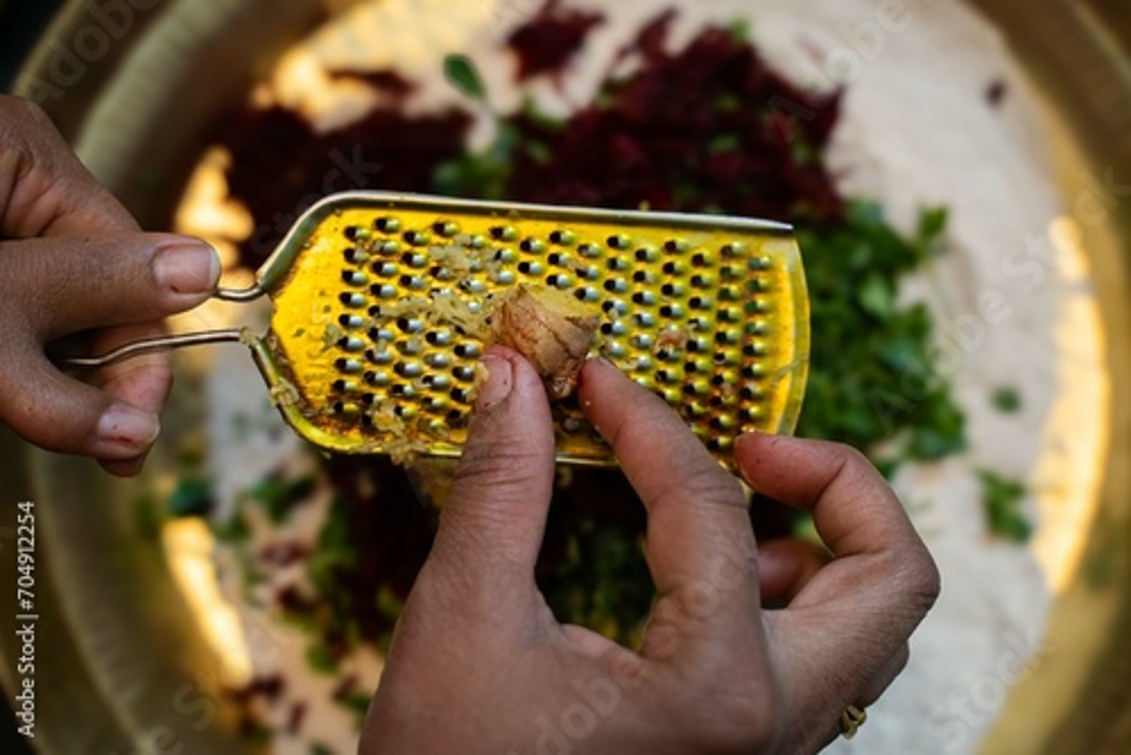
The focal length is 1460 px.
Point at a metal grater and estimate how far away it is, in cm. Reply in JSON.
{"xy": [446, 274], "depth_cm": 40.8}
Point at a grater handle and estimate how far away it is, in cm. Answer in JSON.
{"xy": [168, 337], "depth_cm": 39.9}
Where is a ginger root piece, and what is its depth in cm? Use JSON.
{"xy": [546, 333], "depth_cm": 38.0}
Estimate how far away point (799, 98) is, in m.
0.51
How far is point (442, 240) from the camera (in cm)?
41.1
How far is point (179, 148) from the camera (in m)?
0.52
